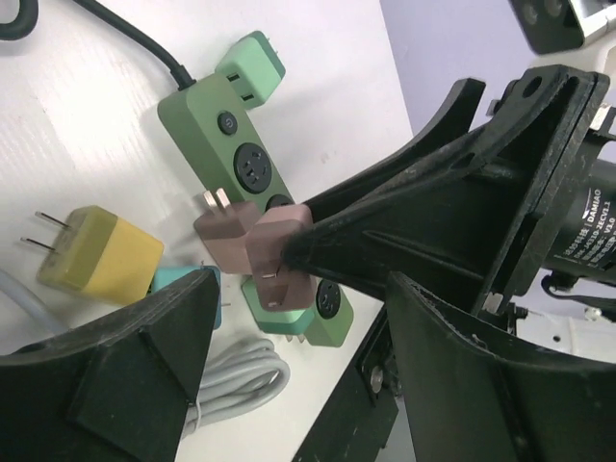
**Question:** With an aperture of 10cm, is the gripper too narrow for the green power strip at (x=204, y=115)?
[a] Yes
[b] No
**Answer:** b

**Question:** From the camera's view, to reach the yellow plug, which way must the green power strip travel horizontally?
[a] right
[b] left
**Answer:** b

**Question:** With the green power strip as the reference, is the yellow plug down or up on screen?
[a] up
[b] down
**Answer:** b

